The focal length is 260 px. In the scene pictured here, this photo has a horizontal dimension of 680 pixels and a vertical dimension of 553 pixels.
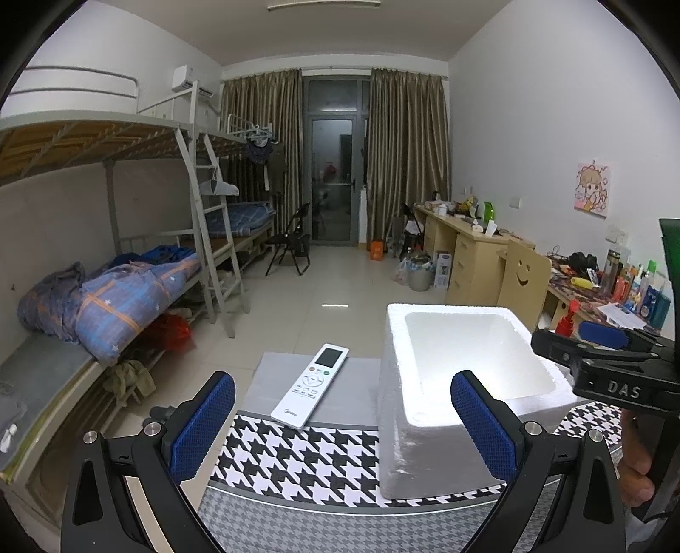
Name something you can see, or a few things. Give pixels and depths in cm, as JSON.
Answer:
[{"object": "white Midea remote", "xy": [310, 387], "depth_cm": 37.7}, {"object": "tabletop", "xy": [298, 468], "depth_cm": 26.8}]

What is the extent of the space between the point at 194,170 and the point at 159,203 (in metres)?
1.38

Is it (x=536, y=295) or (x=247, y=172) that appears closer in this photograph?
(x=536, y=295)

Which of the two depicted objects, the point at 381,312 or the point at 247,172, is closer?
the point at 381,312

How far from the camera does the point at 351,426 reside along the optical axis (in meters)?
0.33

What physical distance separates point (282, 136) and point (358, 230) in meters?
1.79

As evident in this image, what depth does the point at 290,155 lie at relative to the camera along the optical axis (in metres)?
3.22

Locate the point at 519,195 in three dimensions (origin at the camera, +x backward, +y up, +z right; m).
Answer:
(-1.731, 0.858, 1.508)

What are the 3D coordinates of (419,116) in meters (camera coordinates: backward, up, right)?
(-2.924, 2.515, 1.087)

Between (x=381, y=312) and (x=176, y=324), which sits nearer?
(x=176, y=324)

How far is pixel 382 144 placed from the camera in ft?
10.29

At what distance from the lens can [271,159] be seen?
2.88 m

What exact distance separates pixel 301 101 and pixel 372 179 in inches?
61.47

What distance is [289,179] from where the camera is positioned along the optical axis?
3355 millimetres

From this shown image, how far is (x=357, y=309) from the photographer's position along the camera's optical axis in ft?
7.23

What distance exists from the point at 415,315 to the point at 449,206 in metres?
2.79

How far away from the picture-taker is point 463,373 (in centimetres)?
10.1

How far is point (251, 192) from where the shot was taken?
3411 mm
